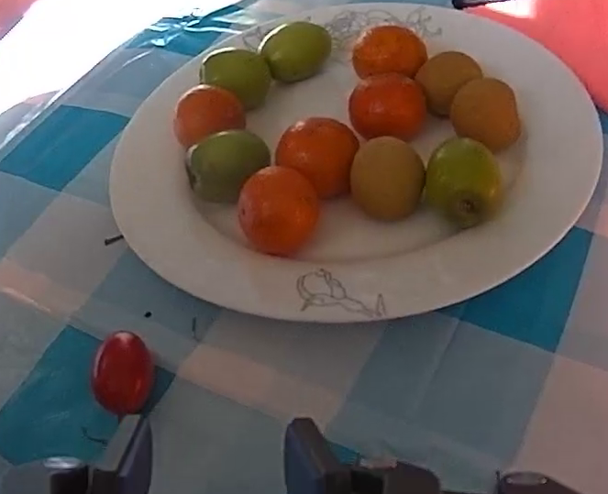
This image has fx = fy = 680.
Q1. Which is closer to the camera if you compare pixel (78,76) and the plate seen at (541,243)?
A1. plate seen at (541,243)

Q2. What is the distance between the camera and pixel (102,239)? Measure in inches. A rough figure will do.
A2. 11

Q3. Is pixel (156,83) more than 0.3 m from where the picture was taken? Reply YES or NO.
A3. YES

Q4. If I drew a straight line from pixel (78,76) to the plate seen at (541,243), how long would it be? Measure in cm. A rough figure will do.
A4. 28

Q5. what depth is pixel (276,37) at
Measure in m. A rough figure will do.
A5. 0.32

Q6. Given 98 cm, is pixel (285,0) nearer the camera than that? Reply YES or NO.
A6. YES

